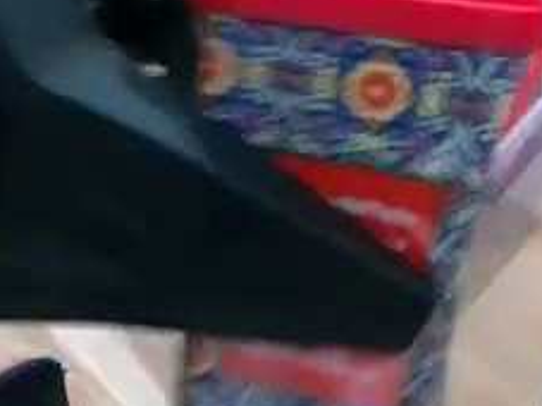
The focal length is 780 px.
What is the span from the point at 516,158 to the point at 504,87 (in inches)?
10.60

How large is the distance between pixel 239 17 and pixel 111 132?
0.070 ft

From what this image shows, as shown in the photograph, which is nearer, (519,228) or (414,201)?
(414,201)

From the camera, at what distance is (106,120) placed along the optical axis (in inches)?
3.61

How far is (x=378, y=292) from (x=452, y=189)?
16 millimetres

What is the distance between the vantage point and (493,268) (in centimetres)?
39.2

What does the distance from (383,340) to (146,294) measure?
0.033m

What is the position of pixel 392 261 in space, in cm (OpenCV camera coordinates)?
(1.6, 0.8, 10.2)

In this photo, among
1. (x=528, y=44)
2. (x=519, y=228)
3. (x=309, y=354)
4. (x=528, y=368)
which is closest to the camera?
(x=528, y=44)

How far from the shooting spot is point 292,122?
102mm

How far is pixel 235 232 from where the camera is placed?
0.099m

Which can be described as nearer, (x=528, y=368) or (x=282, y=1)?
(x=282, y=1)

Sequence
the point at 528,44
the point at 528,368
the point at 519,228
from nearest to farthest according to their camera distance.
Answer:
1. the point at 528,44
2. the point at 528,368
3. the point at 519,228

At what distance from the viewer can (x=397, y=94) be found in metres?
0.098

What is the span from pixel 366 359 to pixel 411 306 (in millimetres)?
14

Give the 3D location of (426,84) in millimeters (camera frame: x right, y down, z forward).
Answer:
(19, -14, 96)

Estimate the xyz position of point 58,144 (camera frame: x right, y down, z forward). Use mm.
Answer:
(-26, -7, 97)

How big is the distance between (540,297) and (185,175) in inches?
12.64

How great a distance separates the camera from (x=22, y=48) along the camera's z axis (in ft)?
0.289

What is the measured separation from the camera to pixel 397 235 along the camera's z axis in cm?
10.4

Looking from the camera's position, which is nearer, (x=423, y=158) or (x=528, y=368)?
(x=423, y=158)

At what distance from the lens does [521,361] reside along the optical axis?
365mm

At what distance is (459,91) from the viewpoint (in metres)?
0.096
